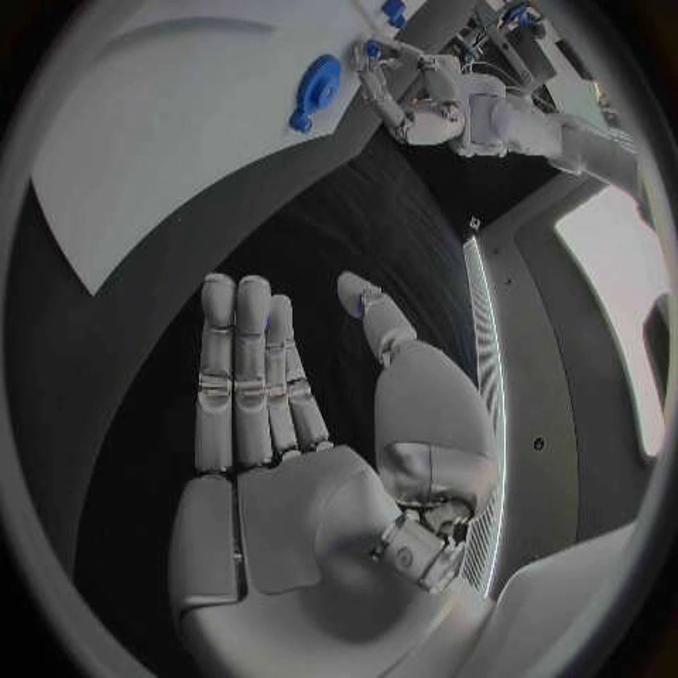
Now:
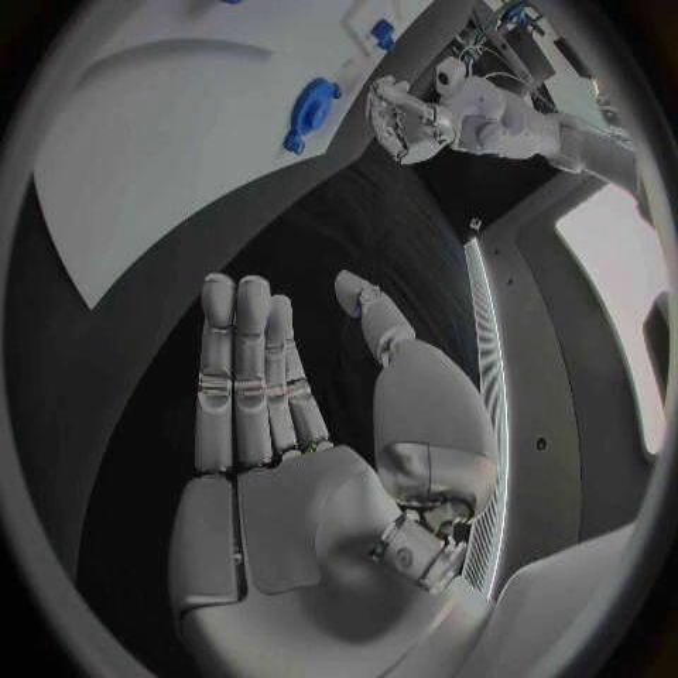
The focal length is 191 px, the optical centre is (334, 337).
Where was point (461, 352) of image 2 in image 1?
[460, 352]
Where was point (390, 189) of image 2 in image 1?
[390, 189]
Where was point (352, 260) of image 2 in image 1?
[353, 259]
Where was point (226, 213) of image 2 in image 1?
[228, 199]
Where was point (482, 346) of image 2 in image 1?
[480, 348]
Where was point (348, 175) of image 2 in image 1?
[348, 174]
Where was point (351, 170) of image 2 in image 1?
[351, 168]
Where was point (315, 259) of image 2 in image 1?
[316, 256]
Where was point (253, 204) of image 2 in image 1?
[256, 192]
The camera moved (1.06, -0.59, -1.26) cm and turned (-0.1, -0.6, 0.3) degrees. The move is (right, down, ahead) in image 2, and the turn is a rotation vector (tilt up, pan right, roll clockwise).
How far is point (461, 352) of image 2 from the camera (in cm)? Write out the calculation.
Match in image 1: (460, 352)
Lens distortion: too large to triangulate
Depth by eye ≈ 142.0 cm
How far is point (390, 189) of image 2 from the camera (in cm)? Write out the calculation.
Match in image 1: (390, 189)
Lens distortion: too large to triangulate
Depth by eye ≈ 147.8 cm
